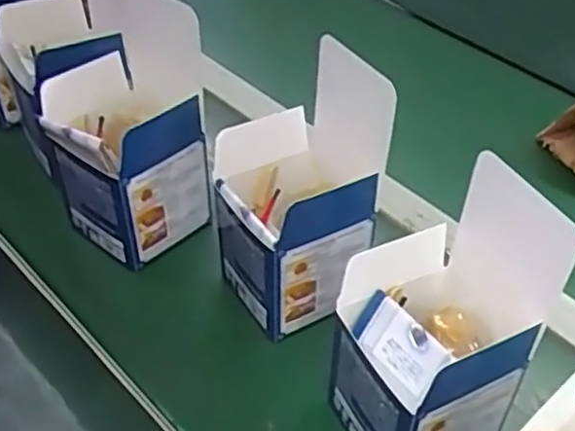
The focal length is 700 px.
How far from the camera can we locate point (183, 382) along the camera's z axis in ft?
1.62

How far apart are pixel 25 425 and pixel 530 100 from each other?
888 millimetres

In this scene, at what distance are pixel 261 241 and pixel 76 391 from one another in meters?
0.16

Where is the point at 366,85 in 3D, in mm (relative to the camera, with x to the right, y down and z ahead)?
(49, -80, 438)

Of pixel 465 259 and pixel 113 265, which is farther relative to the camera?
pixel 113 265

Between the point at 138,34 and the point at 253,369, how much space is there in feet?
1.02

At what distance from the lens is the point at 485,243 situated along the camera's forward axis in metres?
0.41

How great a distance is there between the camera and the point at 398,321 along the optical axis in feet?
1.31

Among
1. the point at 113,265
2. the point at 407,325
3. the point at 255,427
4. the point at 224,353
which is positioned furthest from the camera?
the point at 113,265

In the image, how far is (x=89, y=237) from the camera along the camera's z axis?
1.851 ft

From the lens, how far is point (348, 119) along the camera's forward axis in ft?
1.52

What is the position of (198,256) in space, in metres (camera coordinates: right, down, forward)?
(-0.067, 0.032, 0.550)

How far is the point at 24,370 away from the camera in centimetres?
48.2

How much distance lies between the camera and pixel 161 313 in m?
0.54

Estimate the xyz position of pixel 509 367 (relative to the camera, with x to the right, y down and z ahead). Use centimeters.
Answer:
(12.2, 8.4, 37.5)

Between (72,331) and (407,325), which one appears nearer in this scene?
(407,325)

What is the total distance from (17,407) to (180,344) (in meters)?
0.12

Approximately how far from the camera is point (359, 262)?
39.7cm

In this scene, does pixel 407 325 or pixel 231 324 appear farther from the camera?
pixel 231 324

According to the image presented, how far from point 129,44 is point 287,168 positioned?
0.23 metres

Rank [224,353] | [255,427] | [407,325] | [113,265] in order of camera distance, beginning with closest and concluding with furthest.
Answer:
[407,325] < [255,427] < [224,353] < [113,265]

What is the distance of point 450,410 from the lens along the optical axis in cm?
36.9

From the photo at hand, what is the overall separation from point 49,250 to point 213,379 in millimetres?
205
